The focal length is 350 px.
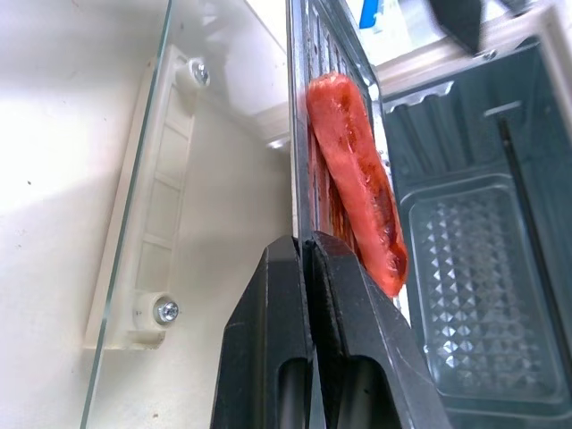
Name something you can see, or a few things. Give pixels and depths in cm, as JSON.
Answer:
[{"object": "sausage", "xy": [358, 187], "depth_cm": 12.3}]

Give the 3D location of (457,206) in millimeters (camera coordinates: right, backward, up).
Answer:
(173, -345, 7)

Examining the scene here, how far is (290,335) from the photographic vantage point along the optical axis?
60 millimetres

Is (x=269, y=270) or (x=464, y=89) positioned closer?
(x=269, y=270)

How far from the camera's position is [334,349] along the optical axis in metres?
0.061

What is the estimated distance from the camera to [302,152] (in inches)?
4.33

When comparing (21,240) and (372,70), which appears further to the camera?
(372,70)

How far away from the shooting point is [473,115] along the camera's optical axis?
277mm

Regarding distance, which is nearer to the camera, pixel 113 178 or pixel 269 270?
pixel 269 270

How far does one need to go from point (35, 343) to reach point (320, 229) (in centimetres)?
10.4

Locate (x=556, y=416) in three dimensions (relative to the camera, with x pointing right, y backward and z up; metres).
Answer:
(0.204, -0.260, -0.151)

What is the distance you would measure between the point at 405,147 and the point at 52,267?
11.45 inches

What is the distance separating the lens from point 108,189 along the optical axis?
153 millimetres

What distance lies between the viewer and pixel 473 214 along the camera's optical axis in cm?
33.5

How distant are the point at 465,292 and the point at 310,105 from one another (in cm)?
27.6

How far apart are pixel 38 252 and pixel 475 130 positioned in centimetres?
30.9

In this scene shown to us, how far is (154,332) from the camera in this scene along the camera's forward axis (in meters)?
0.138

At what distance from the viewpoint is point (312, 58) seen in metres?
0.138
